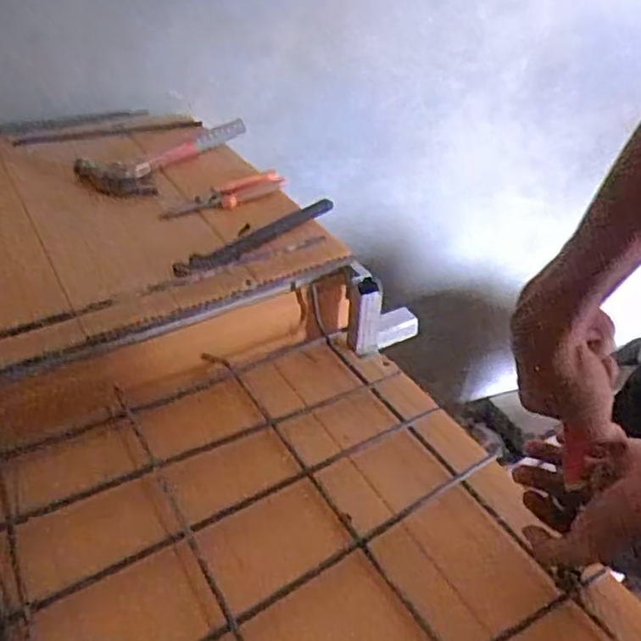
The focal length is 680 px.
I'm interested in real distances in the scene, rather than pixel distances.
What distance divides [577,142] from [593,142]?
0.110 feet

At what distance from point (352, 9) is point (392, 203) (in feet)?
1.355

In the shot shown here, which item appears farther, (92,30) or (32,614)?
(92,30)

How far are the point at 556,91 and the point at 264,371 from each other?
92.9 cm

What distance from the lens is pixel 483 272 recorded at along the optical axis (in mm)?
1591

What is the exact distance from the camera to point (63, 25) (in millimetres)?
1143

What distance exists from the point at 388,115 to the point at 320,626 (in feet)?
3.262

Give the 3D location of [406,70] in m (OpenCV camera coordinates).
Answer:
(0.157, -0.456, 1.240)

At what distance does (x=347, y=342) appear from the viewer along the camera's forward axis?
0.850m

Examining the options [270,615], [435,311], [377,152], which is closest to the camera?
[270,615]

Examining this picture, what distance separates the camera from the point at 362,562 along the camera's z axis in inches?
23.11

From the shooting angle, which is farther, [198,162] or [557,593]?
[198,162]

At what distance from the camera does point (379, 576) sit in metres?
0.580

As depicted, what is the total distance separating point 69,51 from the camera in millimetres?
1207

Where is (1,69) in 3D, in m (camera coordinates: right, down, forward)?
(-0.596, -0.468, 1.267)

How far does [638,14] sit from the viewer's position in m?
1.271

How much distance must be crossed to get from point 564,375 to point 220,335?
1.496 feet

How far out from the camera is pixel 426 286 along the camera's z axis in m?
1.595

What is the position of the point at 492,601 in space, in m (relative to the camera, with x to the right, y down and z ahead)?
(0.144, 0.235, 0.568)

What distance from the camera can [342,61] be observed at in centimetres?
121.2

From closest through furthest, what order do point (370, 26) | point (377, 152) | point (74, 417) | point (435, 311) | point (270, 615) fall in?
point (270, 615) < point (74, 417) < point (370, 26) < point (377, 152) < point (435, 311)

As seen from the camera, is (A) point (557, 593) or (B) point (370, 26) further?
(B) point (370, 26)

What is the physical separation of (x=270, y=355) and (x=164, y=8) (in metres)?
0.629
